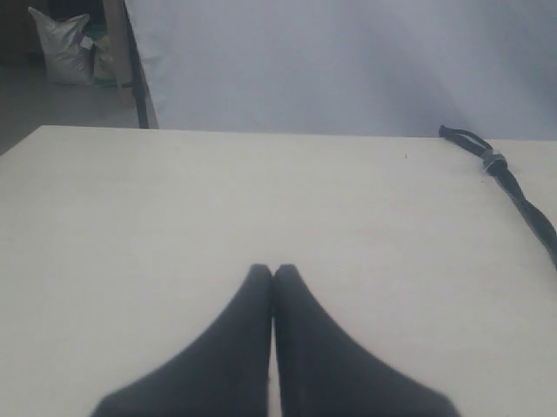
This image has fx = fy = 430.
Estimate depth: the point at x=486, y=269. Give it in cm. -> About 40.1cm
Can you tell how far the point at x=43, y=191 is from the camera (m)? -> About 0.507m
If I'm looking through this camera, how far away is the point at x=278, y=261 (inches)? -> About 15.9in
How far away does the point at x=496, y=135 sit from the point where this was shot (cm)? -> About 78.6cm
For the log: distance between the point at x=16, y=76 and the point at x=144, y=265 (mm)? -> About 3387mm
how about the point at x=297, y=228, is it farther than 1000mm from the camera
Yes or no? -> No
